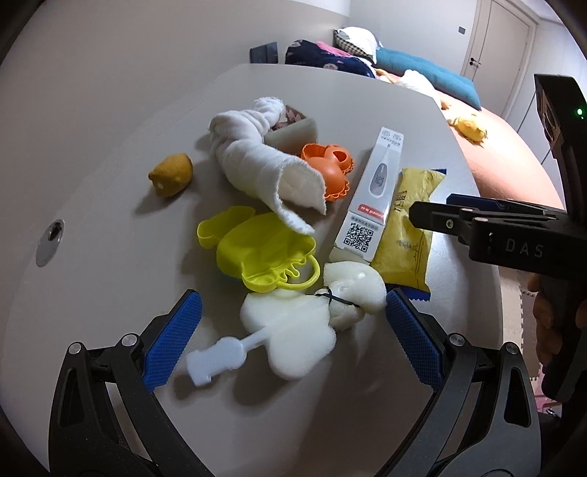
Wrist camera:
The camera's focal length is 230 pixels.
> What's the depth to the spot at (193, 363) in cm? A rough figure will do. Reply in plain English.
Looks like 9cm.
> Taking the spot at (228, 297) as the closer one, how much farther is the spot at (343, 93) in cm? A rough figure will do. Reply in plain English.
Around 20cm deeper.
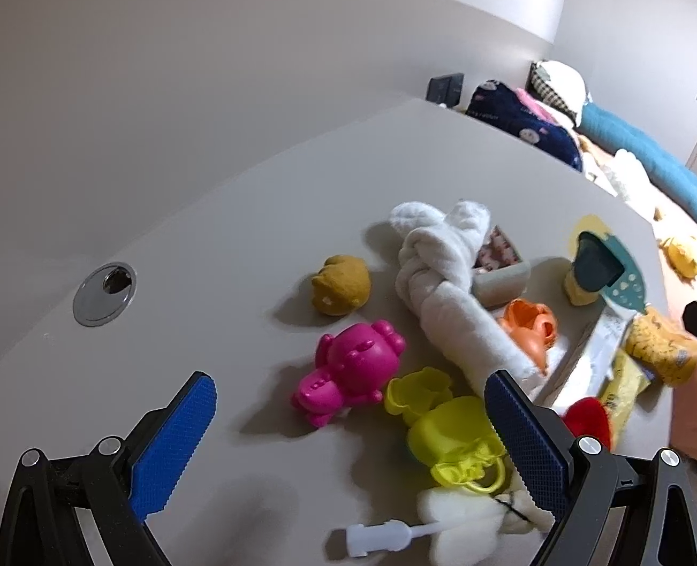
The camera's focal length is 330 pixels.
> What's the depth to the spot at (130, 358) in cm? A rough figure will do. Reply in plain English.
Looks like 18cm.
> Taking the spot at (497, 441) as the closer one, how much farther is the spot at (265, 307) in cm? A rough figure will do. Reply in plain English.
Around 8cm deeper.
